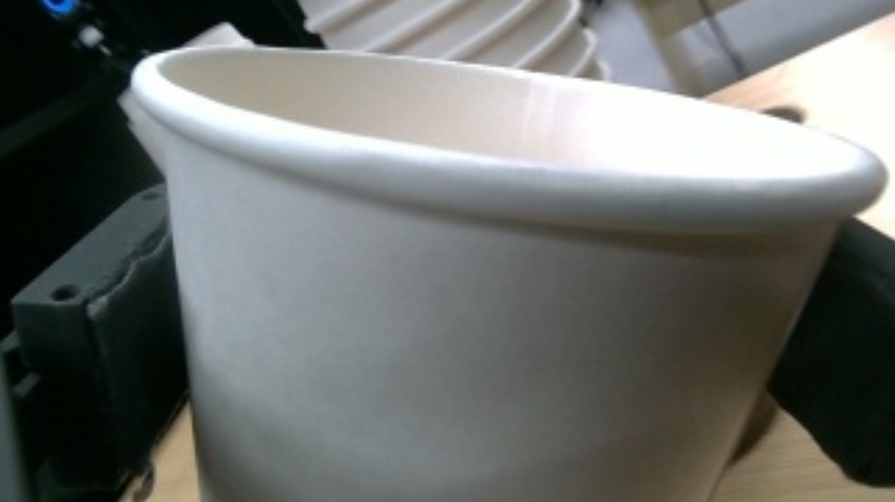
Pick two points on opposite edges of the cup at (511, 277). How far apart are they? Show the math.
Actual size ≈ 6.4 cm
Endpoints: (179, 277), (815, 277)
Size in pixels = 815 - 179 = 636 px
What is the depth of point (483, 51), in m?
0.188
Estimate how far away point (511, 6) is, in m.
0.186
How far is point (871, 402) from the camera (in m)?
0.065
